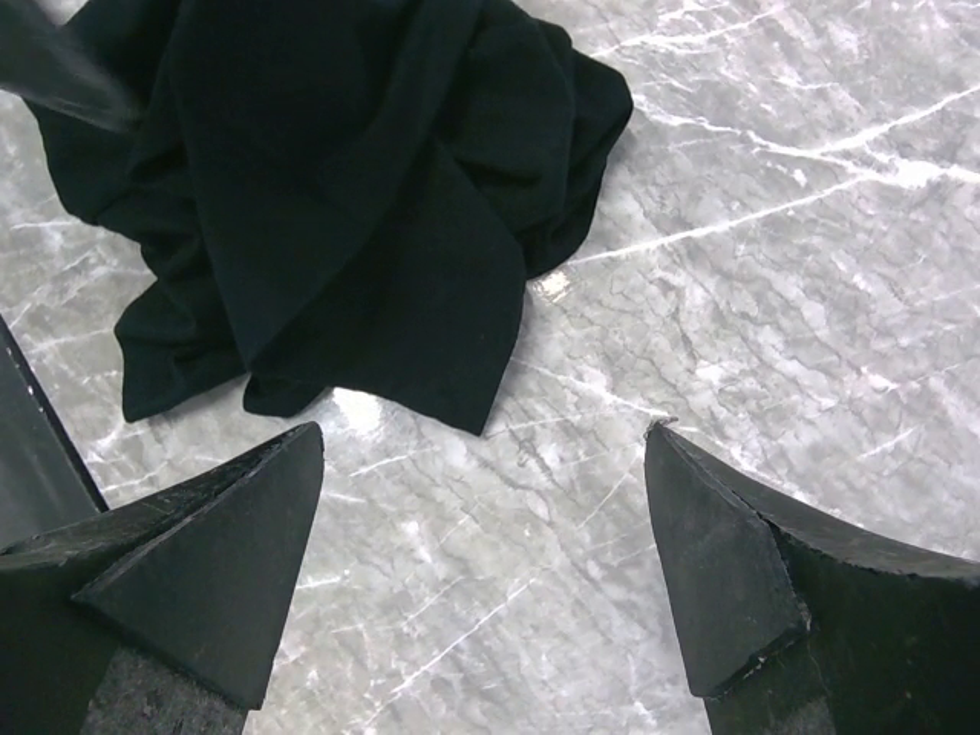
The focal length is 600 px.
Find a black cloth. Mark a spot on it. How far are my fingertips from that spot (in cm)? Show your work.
Where the fingertips would meet: at (480, 439), depth ≈ 14.9 cm
Black cloth: at (345, 182), depth ≈ 22.7 cm
Forward = object depth - fingertip depth = 22.7 - 14.9 = 7.8 cm
Right of the fingertips ≈ -5.4 cm
Down from the fingertips ≈ -8.7 cm
Straight-line distance = √(forward² + right² + down²) = √(7.8² + (-5.4)² + (-8.7)²) = 12.9 cm
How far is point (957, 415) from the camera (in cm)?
27.5
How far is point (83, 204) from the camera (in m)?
0.271
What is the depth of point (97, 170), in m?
0.264
